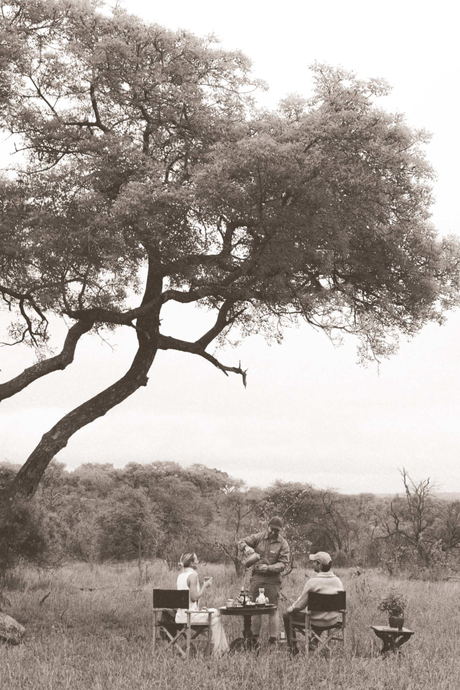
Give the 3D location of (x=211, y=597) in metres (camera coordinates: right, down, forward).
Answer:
(-0.38, 4.98, 14.48)

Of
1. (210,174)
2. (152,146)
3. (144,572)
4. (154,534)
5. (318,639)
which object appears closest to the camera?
(318,639)

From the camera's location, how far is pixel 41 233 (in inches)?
466

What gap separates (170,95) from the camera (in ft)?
42.2

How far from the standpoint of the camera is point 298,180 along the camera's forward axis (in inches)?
440

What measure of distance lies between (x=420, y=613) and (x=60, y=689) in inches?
336

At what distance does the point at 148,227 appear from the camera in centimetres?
1173

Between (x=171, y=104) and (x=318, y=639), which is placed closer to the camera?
(x=318, y=639)

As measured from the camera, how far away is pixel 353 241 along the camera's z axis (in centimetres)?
1315

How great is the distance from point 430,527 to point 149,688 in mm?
24621

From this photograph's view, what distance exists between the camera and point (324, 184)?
11.3 meters

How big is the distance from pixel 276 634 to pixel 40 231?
23.3ft

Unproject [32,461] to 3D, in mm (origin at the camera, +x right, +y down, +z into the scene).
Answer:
(-3501, 2065, 12943)

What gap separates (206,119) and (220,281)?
2889 millimetres

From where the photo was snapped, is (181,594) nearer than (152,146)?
Yes

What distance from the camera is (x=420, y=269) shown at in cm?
1393

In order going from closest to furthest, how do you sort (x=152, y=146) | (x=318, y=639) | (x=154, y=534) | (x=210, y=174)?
(x=318, y=639), (x=210, y=174), (x=152, y=146), (x=154, y=534)

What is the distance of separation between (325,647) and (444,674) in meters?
1.55

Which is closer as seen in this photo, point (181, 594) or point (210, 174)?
point (181, 594)

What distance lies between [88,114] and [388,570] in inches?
657

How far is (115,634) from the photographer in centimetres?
1149

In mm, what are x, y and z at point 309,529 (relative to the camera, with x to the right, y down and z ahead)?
(3732, 8656, 34466)

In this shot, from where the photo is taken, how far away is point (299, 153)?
432 inches
